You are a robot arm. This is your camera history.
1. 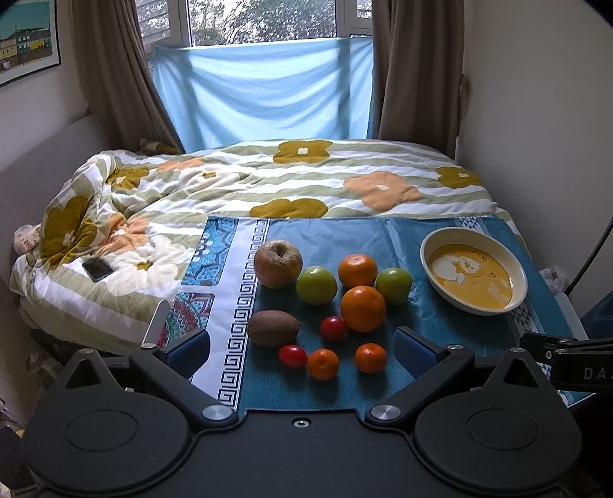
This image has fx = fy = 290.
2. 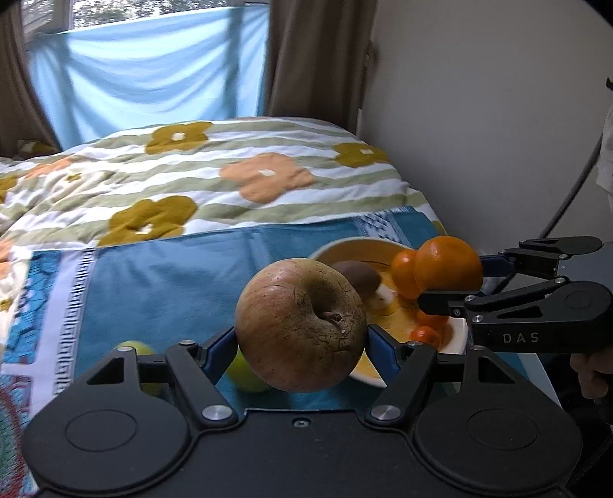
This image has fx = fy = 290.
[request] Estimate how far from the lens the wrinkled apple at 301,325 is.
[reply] 4.7 in.
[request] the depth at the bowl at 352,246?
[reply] 14.2 in.
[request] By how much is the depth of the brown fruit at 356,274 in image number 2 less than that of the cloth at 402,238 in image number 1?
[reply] 7.9 in.
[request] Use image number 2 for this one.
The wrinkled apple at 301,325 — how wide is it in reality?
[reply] 2.5 in.
